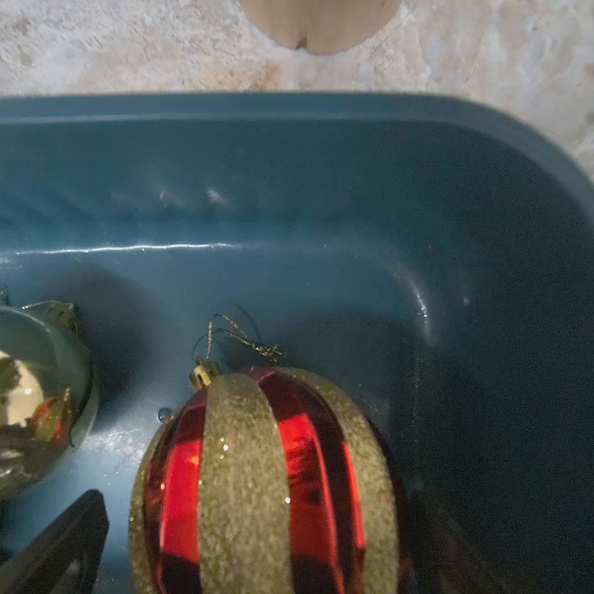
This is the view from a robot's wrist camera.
Ignoring sideways offset, the dark teal plastic tub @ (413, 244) is ahead of the fingertips along the tool axis by 5.8 cm.
Right now, the red-and-gold striped ball is 2.5 cm from the gripper tips.
Centering the tool tip on the dark teal plastic tub calls for a sideways translation of 5.7 cm right.
